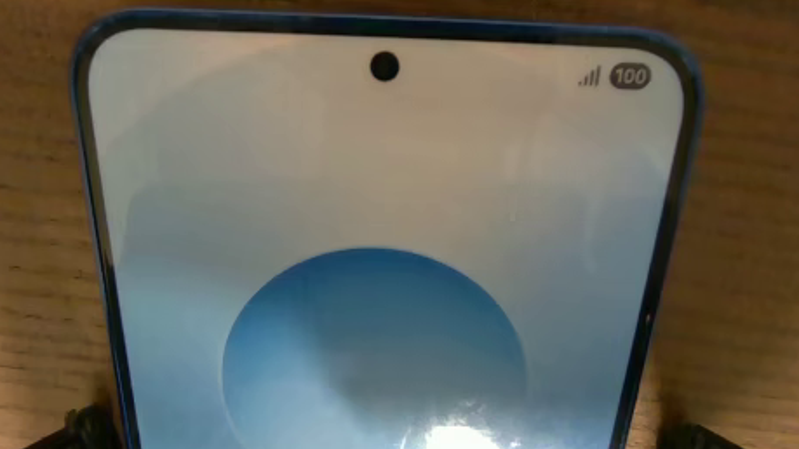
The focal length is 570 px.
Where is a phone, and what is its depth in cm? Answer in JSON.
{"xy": [387, 185], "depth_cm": 7.1}
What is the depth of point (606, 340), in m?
0.079
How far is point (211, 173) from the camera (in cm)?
7.0
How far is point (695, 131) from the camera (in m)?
0.076
